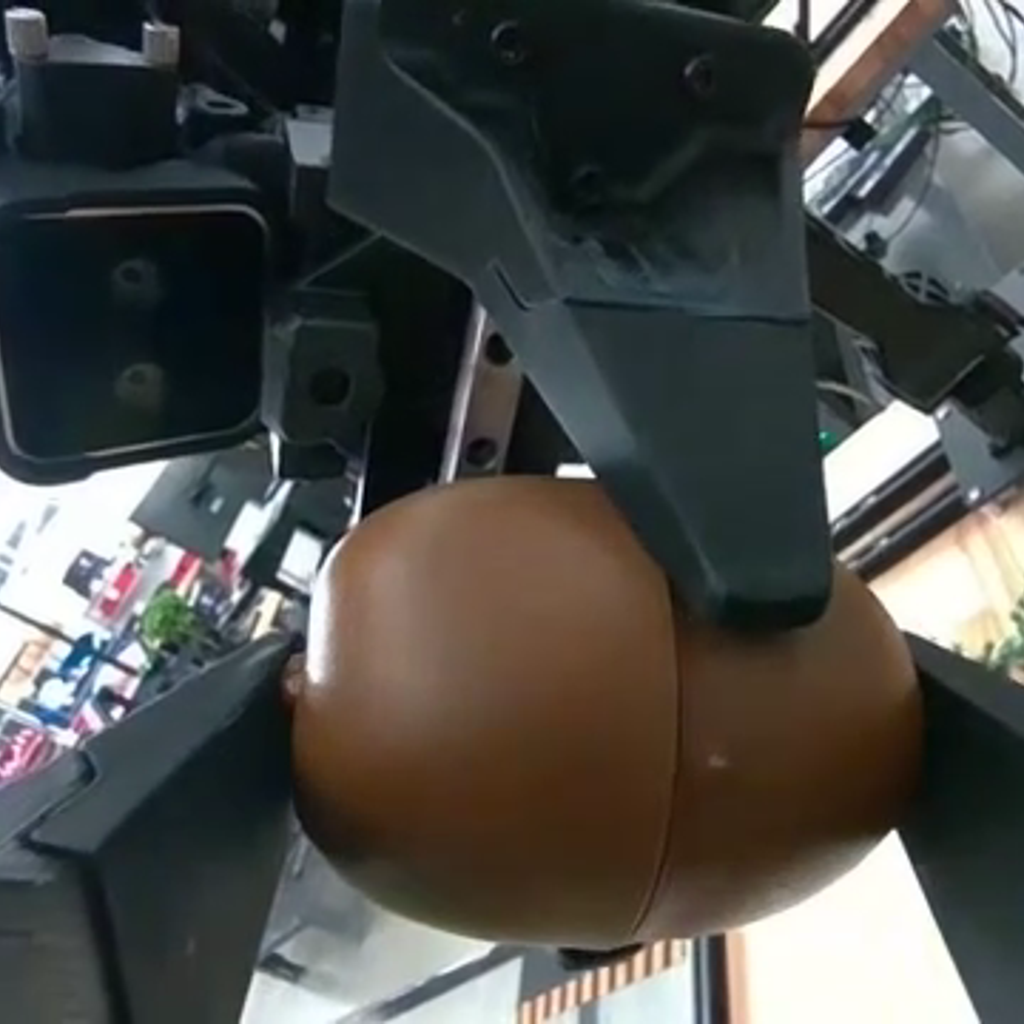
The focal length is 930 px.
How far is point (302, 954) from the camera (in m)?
4.022
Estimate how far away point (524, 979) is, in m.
2.576
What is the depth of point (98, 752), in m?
0.073
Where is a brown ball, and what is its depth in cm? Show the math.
Location: (354, 783)
Endpoints: (587, 945), (618, 511)
Span in pixels = √((618 - 587)² + (945 - 511)²) = 435 px
Physical span ≈ 4.1 cm
Depth = focal length · physical span / span in pixels = 930 · 4.1 / 435 = 8.8 cm
